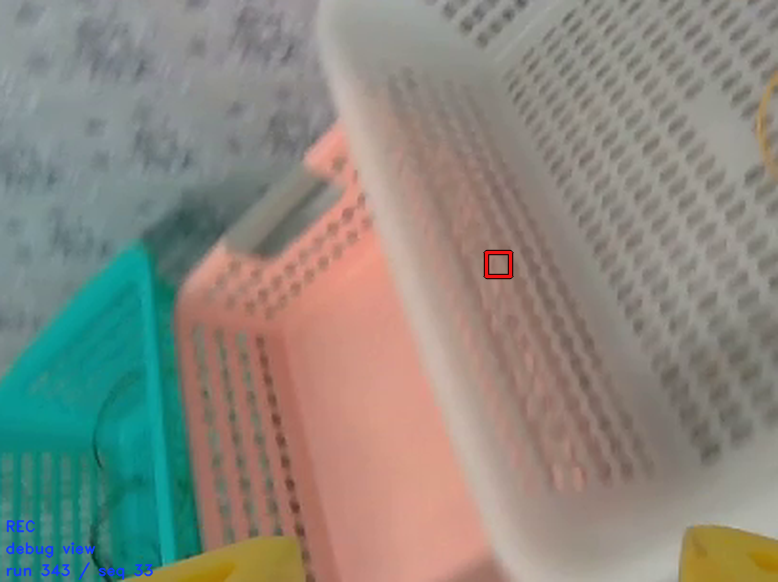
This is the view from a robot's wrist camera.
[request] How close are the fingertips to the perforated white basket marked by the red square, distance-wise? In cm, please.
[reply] 25.6 centimetres
